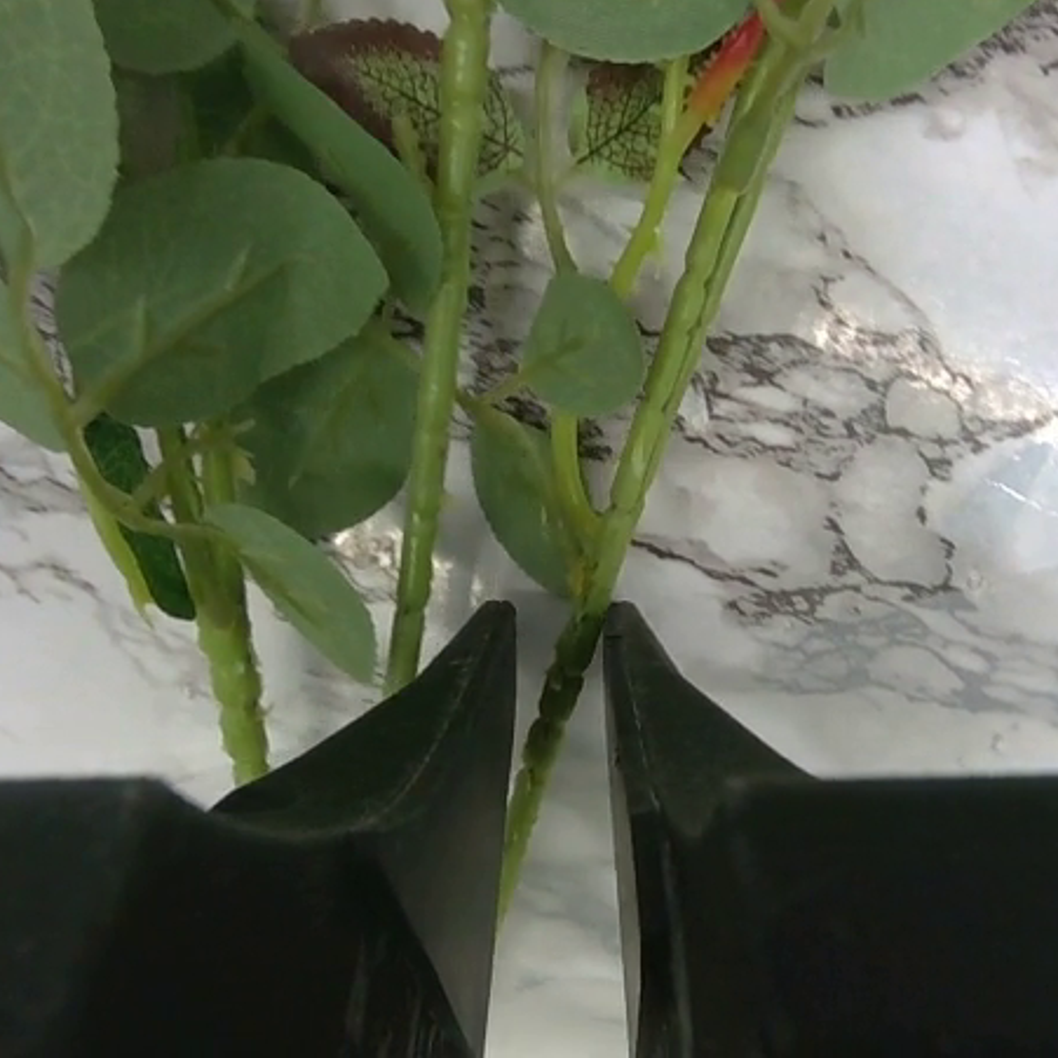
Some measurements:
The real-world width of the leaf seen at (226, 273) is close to 0.034 m.
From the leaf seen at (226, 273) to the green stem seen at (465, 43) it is 0.040 m.
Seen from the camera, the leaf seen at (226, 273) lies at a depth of 0.105 m.
